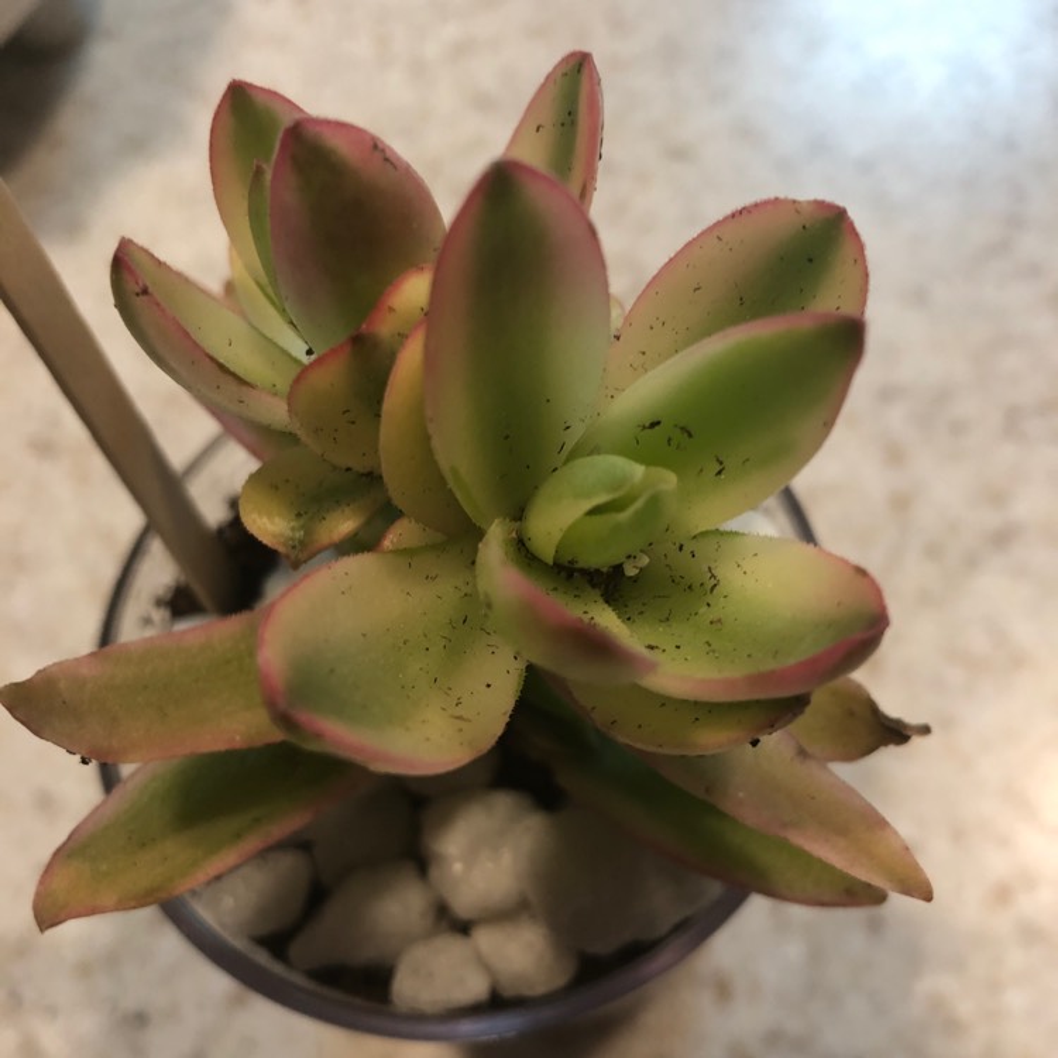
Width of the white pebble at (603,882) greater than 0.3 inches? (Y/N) Y
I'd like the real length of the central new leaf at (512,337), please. 1.6 inches
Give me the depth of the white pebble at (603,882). 10.0 inches
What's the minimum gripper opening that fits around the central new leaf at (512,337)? 0.8 inches
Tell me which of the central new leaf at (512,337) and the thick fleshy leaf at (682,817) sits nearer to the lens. The central new leaf
